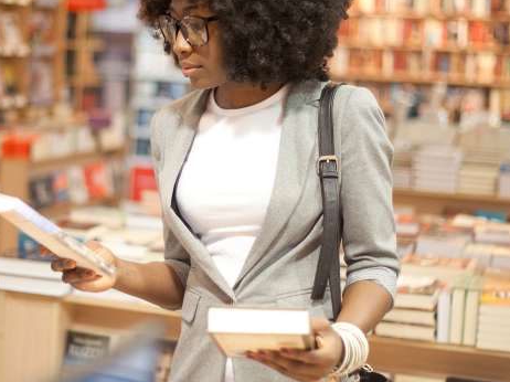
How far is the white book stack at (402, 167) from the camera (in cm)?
608.2
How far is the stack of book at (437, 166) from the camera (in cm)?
592.2
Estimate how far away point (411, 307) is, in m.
3.473
